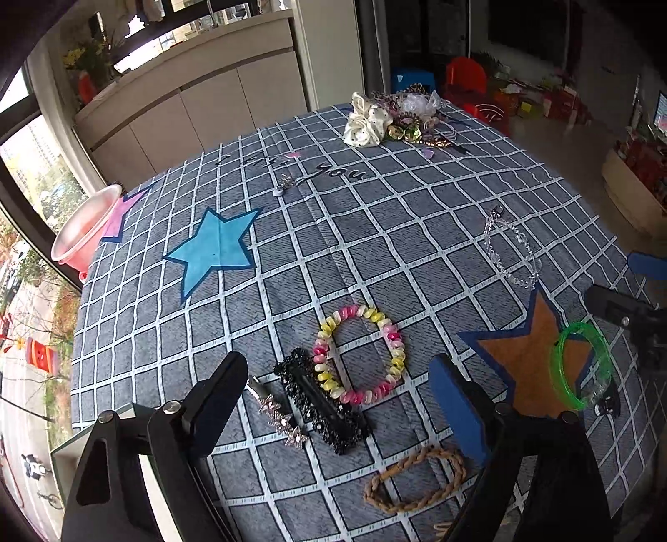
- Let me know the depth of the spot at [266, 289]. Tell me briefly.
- Approximately 211 millimeters.
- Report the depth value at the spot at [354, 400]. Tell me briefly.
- Close to 148 millimeters.
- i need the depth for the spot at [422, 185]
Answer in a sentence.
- It's 262 millimeters away.
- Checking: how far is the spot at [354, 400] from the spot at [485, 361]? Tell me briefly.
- approx 98 millimeters
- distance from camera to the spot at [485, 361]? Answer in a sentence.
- I'd say 158 millimeters.
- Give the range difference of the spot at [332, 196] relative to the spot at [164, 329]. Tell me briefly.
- by 64 millimeters
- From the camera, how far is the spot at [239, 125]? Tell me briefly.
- 1032 millimeters, roughly.
